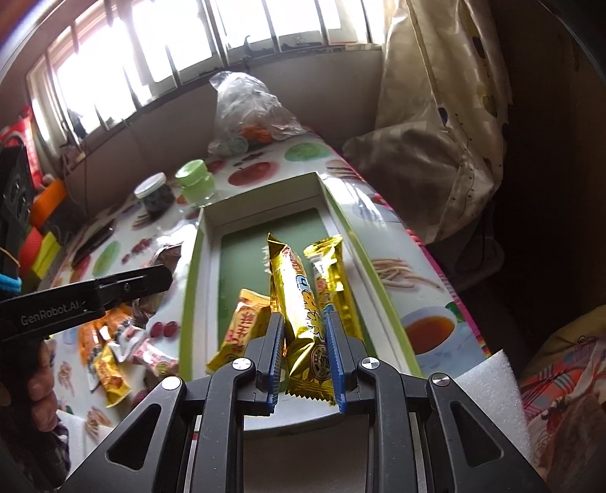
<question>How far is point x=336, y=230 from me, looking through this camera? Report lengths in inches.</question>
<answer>about 9.3 in</answer>
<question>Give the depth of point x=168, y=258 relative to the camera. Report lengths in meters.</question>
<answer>about 0.152 m</answer>
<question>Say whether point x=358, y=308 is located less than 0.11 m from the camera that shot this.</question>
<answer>no</answer>
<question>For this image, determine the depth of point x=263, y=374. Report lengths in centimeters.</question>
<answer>about 7.3 cm</answer>
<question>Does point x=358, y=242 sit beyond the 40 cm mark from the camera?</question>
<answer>no</answer>
